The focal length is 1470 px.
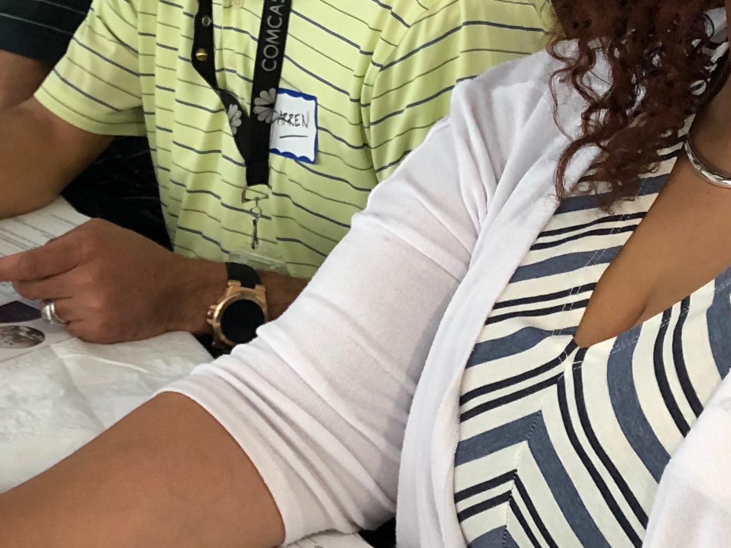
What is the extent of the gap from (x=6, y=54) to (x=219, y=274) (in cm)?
73

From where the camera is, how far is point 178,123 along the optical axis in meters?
1.64

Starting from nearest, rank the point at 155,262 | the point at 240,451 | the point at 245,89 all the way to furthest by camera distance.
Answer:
the point at 240,451 < the point at 155,262 < the point at 245,89

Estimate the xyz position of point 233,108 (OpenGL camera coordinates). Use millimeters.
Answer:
(-141, 177, -1562)

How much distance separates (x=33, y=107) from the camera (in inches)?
67.4

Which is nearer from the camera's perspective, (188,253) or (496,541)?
(496,541)

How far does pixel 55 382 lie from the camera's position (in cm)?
115

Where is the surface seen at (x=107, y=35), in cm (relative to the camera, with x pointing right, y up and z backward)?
(-31, 28, -172)

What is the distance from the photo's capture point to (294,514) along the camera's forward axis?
3.08 ft

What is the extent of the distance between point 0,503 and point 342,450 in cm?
23

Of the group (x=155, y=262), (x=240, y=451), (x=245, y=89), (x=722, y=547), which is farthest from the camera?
(x=245, y=89)

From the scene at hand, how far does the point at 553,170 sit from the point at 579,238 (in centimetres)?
6

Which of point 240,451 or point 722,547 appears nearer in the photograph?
point 722,547

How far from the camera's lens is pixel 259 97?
5.00 feet

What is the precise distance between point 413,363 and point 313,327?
7cm

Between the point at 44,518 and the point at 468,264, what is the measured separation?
34 centimetres

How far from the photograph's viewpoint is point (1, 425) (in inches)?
42.1

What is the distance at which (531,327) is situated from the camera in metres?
0.93

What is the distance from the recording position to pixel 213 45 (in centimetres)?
159

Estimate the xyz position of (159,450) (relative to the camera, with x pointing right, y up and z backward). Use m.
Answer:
(-0.13, -0.11, -0.93)

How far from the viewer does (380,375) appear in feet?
3.30

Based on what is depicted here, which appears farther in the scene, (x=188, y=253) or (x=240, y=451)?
(x=188, y=253)

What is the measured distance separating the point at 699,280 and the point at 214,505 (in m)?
0.32
